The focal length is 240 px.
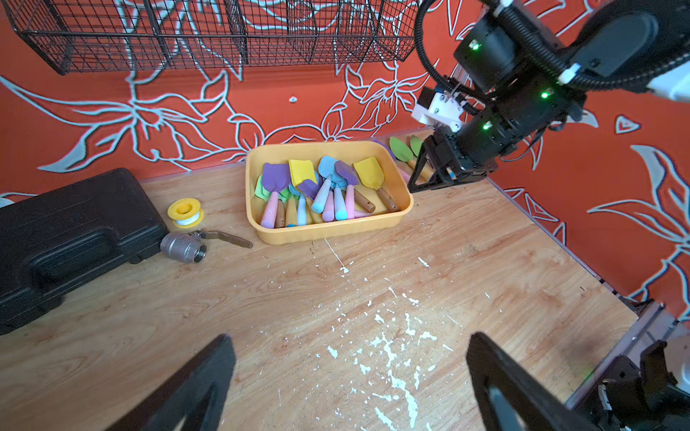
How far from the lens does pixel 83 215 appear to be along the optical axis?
0.405 meters

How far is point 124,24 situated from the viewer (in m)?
0.392

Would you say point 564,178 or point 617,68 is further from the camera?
point 564,178

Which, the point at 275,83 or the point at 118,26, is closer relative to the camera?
the point at 118,26

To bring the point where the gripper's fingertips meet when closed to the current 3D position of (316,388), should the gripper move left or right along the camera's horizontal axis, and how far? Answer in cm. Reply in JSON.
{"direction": "left", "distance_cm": 4.9}

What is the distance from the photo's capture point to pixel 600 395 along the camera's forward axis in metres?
0.400

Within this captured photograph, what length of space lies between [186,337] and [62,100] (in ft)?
1.466

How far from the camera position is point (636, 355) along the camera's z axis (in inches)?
18.23

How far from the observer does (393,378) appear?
0.384 meters

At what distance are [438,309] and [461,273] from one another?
0.105 metres

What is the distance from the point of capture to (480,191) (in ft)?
2.330

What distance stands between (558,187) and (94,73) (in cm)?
107.2

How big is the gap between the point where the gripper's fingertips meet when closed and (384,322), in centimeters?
37.5

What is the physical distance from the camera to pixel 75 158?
486 mm

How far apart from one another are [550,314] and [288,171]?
635 mm

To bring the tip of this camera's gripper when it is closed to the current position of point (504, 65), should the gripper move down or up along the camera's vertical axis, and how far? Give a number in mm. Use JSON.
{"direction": "up", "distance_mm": 193}

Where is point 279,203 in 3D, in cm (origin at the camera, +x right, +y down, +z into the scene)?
(-15.5, -1.1, 53.7)

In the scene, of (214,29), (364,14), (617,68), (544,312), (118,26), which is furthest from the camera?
(364,14)

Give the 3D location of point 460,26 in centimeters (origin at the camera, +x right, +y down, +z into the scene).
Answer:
(33.3, -50.7, 71.9)

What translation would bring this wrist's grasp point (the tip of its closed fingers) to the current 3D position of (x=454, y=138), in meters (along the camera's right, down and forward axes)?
(0.146, -0.141, 0.241)

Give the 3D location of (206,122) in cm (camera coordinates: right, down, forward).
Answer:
(-33.0, -18.6, 55.7)

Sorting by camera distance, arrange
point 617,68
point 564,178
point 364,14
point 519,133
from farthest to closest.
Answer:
point 564,178 > point 364,14 > point 519,133 > point 617,68

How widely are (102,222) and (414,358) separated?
56.2 centimetres

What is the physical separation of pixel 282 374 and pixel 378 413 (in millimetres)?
151

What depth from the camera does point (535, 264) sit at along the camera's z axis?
569mm

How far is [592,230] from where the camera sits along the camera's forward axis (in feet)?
2.059

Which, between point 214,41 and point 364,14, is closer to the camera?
point 214,41
